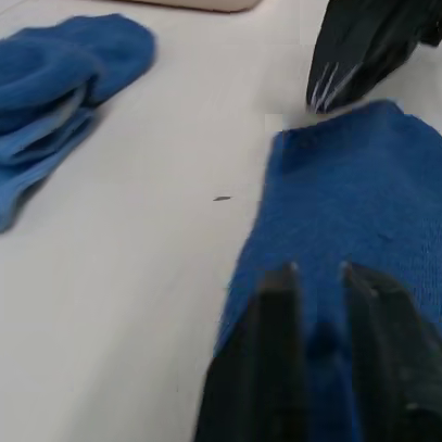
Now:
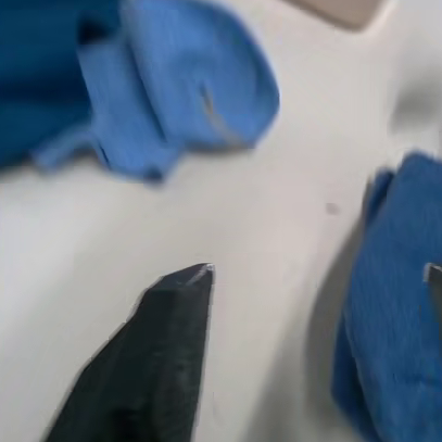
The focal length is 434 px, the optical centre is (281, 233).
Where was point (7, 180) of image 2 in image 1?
out of view
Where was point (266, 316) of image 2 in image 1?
[127, 348]
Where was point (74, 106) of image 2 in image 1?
out of view
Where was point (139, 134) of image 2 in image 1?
out of view
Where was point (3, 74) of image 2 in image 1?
out of view
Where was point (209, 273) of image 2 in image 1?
on the gripper
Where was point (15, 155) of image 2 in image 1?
out of view
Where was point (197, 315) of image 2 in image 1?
on the gripper
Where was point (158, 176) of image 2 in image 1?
out of view
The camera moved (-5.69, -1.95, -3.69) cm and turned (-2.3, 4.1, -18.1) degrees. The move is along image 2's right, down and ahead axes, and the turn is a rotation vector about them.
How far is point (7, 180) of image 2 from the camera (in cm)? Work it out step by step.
Same point in image 1: out of view, so can't triangulate
Depth by eye ≈ 16.5 cm
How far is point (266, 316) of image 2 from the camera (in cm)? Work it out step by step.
Same point in image 1: (127, 348)
Lens distortion: small
Corrected for the turn = (127, 348) rotated by (2.3, -4.1, 18.1) degrees = (66, 274)
Shift in x = 66 − 266 = -200 px
Pixels from centre = 66 − 281 = -215 px
Depth = (focal length × move right − pixels from centre × move ahead) ÷ shift = (434 × (-5.69) − (-215) × (-3.69)) ÷ (-200) = (-2469.46 − 793.35) ÷ (-200) = -3262.81 ÷ (-200) = 16.3 cm
